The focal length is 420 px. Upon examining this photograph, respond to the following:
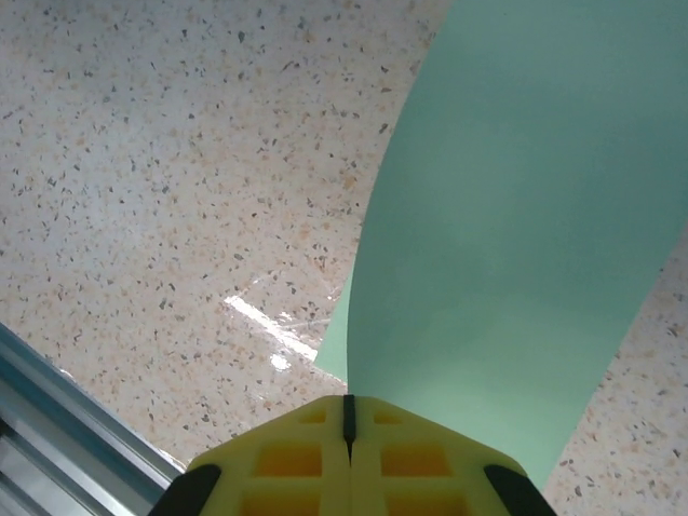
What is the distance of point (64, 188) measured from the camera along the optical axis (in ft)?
0.69

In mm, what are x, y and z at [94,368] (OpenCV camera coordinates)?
(-129, 57, 216)

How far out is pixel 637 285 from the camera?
144 mm

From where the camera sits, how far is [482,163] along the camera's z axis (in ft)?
0.50

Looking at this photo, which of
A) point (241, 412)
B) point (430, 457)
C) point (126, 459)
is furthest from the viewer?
point (126, 459)

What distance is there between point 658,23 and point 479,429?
0.499 ft

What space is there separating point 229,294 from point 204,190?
0.156ft

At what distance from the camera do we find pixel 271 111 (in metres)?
0.18

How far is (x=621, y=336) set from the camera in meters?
0.15

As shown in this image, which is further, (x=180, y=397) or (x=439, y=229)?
(x=180, y=397)

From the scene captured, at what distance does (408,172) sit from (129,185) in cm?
13.2

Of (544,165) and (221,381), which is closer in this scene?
(544,165)

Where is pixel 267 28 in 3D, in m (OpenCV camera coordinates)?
(-0.031, -0.094, 0.173)

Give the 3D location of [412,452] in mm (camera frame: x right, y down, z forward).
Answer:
(11, 32, 69)

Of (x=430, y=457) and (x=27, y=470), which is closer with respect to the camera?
(x=430, y=457)

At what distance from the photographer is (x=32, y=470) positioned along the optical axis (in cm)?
23.6

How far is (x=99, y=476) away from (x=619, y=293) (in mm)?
262

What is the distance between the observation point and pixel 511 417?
0.515 ft

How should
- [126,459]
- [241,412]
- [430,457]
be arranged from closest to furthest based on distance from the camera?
[430,457]
[241,412]
[126,459]

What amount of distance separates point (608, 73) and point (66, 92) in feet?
0.77

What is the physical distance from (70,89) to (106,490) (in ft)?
0.68

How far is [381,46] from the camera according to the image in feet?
0.53

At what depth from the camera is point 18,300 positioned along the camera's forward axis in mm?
227
